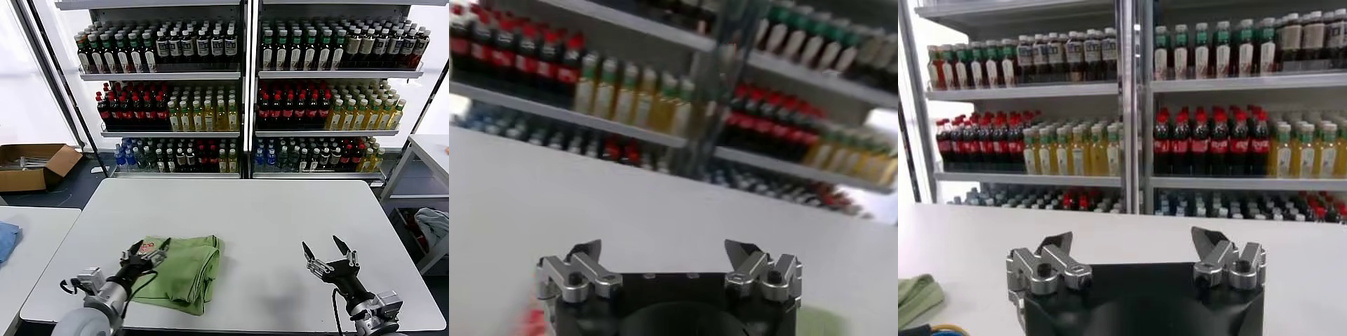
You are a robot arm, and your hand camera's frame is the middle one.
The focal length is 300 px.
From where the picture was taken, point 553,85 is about 102.2 centimetres away.
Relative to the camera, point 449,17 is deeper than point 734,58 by 34.0 centimetres.
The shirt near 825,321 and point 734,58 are 78.0 centimetres apart.
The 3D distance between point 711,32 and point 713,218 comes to 77.2 centimetres.
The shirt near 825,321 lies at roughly 39.5 centimetres from the camera.
